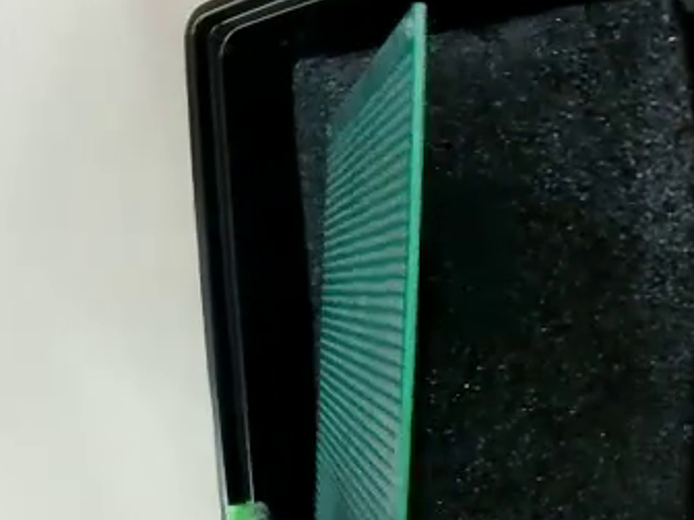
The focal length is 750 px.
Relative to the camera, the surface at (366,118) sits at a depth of 5.3 inches.
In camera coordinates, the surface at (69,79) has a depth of 11.1 inches.
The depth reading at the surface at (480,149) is 6.2 inches.
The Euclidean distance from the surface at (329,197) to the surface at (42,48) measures 7.5 inches.
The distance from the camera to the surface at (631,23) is 5.3 inches.
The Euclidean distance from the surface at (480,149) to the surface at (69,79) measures 7.6 inches.
